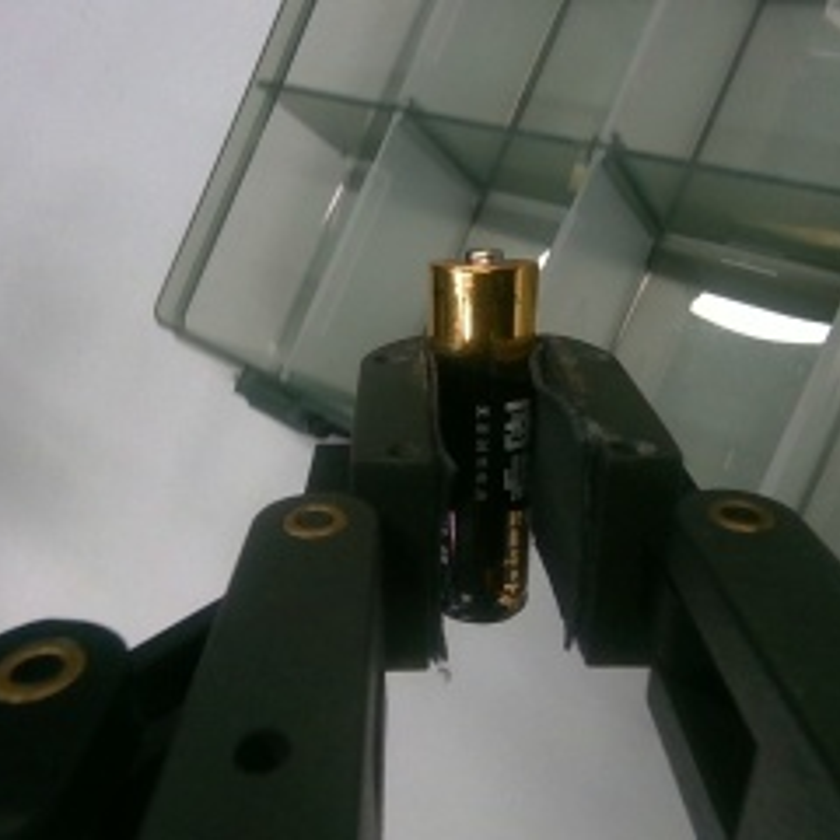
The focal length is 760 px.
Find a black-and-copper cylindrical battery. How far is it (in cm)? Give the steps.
Pixel: (481, 323)
Endpoints: (471, 621), (484, 254)
Apparent size = sqrt((484 - 471)**2 + (621 - 254)**2) = 367 px
Real size ~ 5.1 cm
Depth = focal length * real size / apparent size = 760 * 5.1 / 367 = 10.6 cm
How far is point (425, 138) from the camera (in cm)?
16.8
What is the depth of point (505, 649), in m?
0.170
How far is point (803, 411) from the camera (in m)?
0.113
